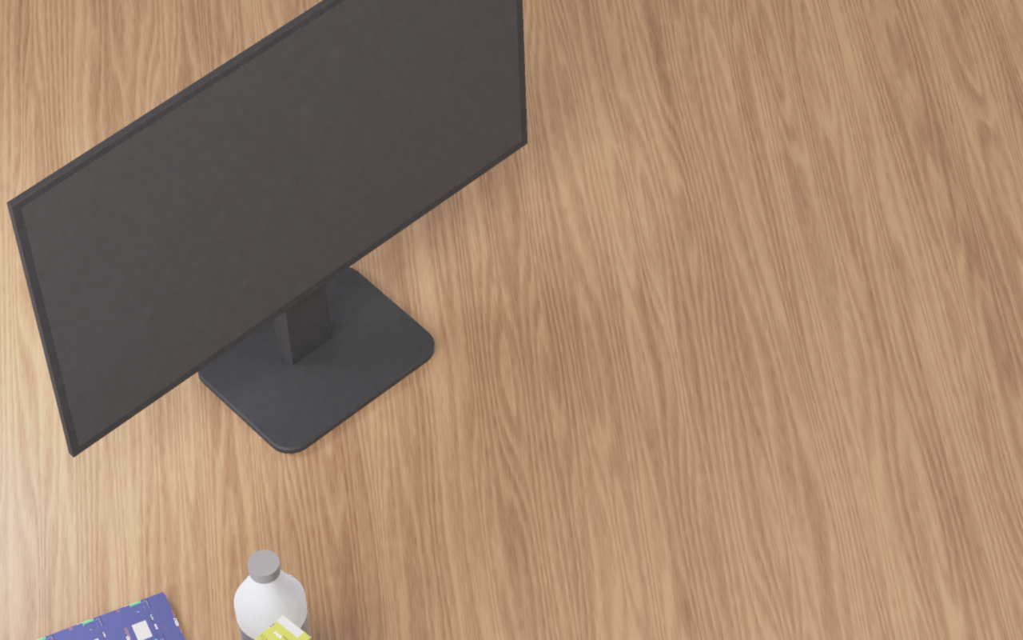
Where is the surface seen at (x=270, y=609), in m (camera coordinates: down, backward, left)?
(0.273, -2.723, 0.228)

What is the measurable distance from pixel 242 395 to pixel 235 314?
0.504 feet

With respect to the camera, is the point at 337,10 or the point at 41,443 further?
the point at 41,443

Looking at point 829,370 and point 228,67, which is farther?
point 829,370

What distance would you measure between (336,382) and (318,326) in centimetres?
6.4

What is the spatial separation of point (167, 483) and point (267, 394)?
147mm

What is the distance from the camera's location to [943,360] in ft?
10.155

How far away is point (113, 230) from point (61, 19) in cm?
79.7

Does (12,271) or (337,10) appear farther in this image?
(12,271)

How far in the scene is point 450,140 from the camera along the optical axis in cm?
304.2

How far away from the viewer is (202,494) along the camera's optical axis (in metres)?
3.012

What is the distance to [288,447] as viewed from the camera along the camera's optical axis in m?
3.035

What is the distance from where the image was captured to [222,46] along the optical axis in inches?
134.75

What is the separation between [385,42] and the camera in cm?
285.8

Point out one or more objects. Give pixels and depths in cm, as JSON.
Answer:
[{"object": "bottle", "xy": [268, 597], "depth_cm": 271.8}]

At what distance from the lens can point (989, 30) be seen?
3.403m

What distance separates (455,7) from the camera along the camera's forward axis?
290.6 cm

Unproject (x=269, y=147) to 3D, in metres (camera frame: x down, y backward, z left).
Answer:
(-0.169, -2.825, 0.237)
